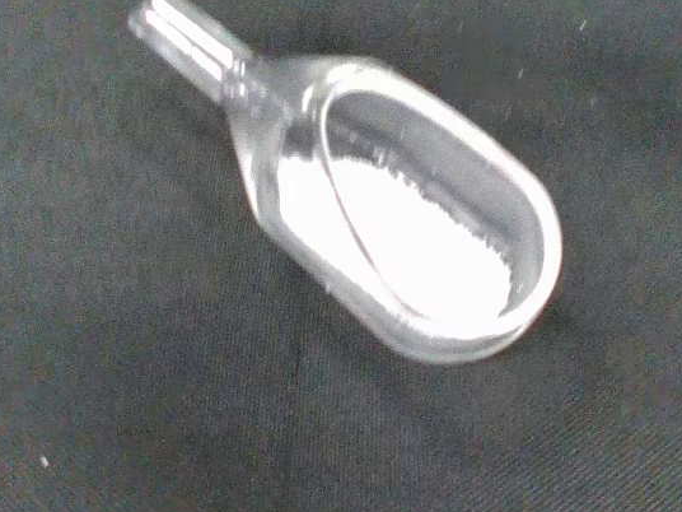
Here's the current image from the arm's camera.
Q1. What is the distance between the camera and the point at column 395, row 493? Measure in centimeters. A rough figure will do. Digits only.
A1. 12

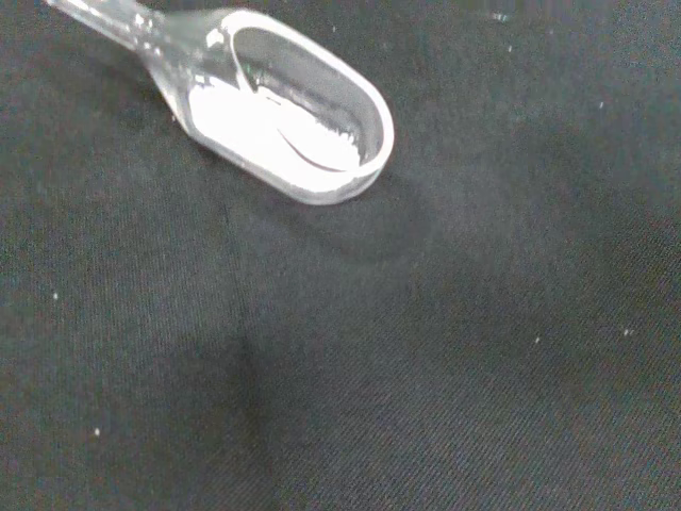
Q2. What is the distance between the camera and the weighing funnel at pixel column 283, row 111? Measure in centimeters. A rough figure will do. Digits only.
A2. 17

